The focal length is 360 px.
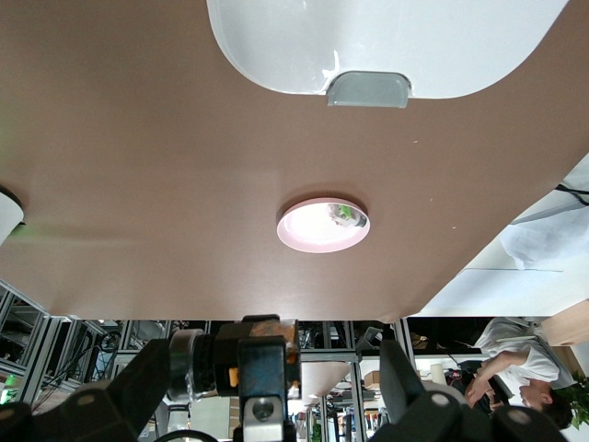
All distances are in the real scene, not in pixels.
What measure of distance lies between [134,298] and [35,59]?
75.6cm

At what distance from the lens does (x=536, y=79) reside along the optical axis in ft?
1.479

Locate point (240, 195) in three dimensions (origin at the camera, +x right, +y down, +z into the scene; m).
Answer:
(-0.100, -0.052, 0.632)

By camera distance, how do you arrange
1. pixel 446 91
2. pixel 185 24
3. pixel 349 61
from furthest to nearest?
1. pixel 185 24
2. pixel 446 91
3. pixel 349 61

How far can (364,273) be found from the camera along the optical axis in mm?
929

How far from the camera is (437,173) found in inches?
23.60

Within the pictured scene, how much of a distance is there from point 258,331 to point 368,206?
1.649ft

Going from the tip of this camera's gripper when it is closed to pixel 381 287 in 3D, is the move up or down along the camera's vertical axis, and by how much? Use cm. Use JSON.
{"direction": "down", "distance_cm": 11.6}

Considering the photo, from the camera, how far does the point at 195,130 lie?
50.1cm

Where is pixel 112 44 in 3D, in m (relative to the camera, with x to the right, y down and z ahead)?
(-0.205, -0.200, 0.392)

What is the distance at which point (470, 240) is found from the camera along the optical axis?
80.0 centimetres

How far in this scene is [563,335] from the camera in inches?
50.87

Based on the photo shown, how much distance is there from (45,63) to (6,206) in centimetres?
32.7

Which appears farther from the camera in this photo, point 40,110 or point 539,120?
point 539,120

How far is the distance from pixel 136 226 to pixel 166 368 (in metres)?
0.618

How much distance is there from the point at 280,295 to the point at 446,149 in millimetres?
641

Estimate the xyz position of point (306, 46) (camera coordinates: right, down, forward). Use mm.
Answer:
(6, -125, 249)

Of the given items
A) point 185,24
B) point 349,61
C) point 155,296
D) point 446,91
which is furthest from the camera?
point 155,296

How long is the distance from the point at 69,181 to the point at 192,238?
251 mm

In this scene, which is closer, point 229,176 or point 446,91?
point 446,91

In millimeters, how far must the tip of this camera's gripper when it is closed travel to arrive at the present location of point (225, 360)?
50

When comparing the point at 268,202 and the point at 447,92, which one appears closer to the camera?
the point at 447,92

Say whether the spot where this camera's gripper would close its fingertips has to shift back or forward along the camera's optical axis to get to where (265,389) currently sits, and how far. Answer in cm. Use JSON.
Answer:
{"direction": "forward", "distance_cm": 2.7}

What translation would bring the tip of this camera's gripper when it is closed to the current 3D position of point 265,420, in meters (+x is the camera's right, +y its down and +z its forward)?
(-0.007, 0.042, 0.025)

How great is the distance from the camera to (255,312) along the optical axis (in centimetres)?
114.8

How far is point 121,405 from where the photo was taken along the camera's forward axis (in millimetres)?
111

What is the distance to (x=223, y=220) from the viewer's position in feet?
2.282
